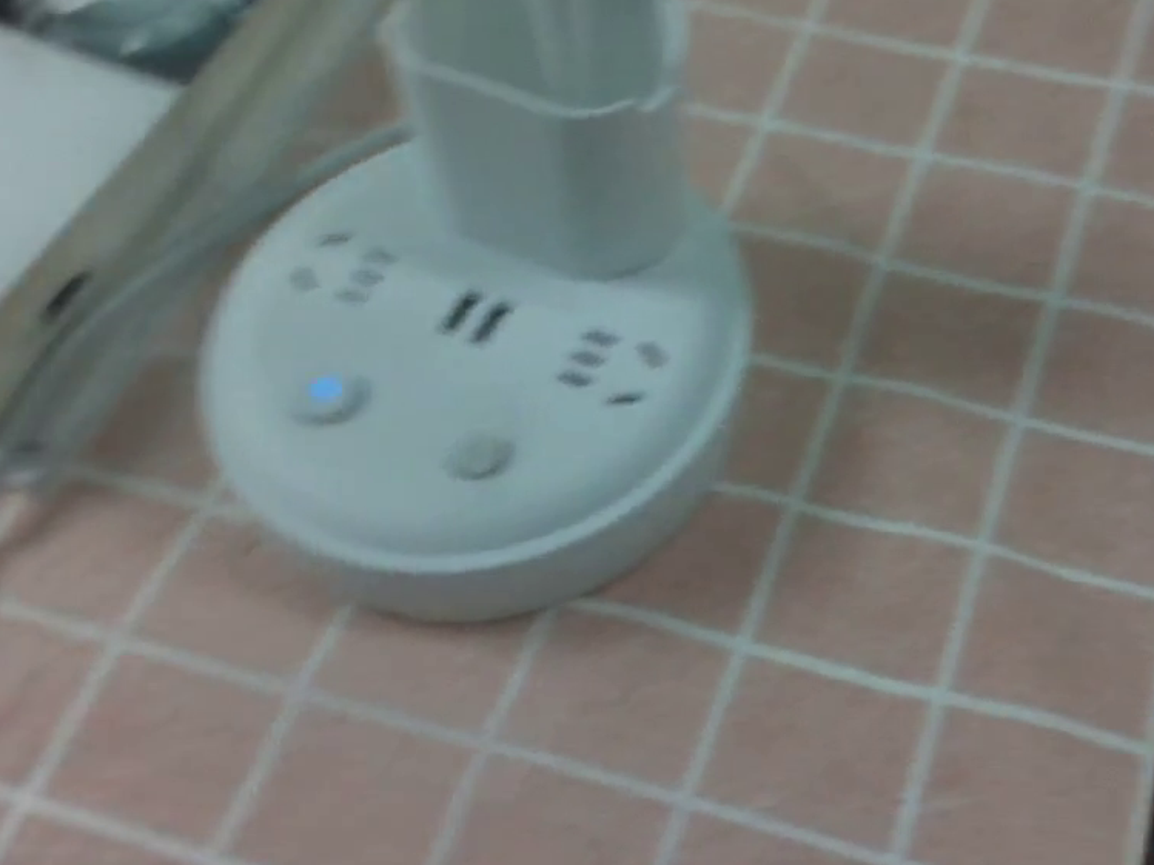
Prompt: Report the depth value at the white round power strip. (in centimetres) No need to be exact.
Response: Depth: 32 cm.

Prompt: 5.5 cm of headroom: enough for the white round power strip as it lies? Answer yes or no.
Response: yes

